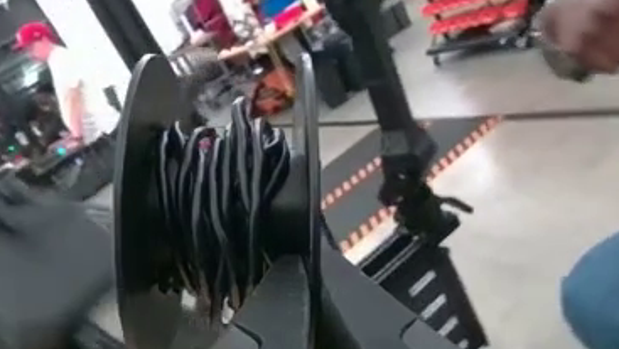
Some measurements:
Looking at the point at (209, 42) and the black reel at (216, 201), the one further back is the point at (209, 42).
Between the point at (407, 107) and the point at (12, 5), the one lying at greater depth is the point at (12, 5).
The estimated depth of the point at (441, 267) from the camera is 807 mm.
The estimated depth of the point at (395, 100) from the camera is 773 mm.
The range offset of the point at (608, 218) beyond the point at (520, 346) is 318 mm.
